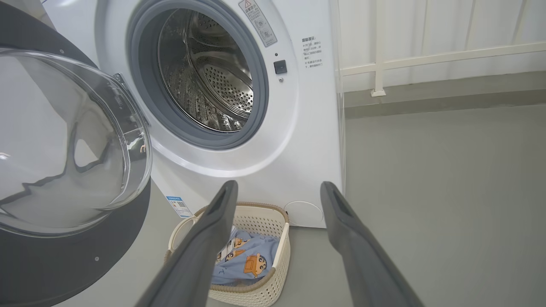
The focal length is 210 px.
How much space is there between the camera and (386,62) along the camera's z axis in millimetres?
1097

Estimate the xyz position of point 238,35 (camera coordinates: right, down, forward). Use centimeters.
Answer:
(-5.6, -23.8, 37.8)

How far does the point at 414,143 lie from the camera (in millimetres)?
862

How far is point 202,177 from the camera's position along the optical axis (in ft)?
2.009

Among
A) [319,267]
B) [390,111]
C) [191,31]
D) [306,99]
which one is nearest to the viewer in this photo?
[306,99]

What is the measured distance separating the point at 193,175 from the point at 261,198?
210 mm

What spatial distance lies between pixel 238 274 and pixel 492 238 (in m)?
0.608

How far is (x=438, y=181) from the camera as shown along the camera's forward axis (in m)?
0.670

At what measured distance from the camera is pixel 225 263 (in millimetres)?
458

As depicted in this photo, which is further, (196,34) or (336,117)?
(196,34)

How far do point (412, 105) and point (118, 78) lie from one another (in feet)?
3.965

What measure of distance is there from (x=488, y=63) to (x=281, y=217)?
53.82 inches

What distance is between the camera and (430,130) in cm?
90.4

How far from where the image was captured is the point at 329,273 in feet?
1.712

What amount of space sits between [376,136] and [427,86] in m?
0.488

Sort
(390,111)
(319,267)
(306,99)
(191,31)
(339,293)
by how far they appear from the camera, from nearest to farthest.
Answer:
(306,99) < (339,293) < (319,267) < (191,31) < (390,111)

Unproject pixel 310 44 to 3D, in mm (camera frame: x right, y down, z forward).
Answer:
(66, -200, 340)

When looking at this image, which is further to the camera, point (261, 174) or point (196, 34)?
point (196, 34)

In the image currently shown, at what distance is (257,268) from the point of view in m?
0.465

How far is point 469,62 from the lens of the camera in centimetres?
104.9

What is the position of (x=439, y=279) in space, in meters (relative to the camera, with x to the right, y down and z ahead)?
(0.371, 0.245, 0.446)

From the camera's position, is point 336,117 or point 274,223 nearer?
point 336,117

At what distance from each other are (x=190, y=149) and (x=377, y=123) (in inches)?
36.00
